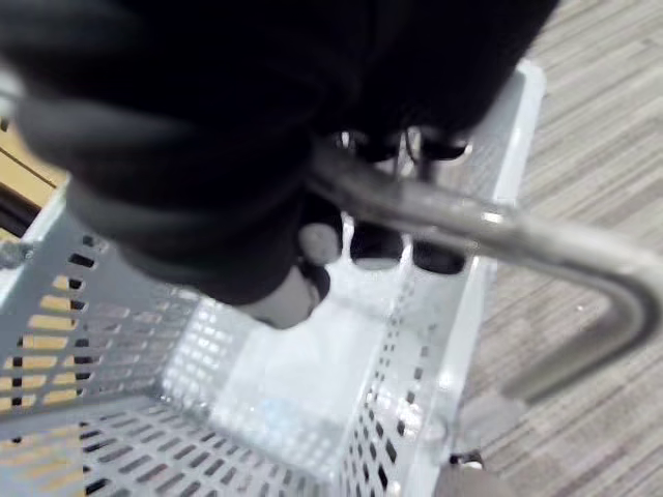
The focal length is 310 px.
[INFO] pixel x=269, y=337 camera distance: 35.7cm
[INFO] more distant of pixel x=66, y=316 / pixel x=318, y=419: pixel x=318, y=419
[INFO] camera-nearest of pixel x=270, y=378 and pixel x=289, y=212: pixel x=289, y=212
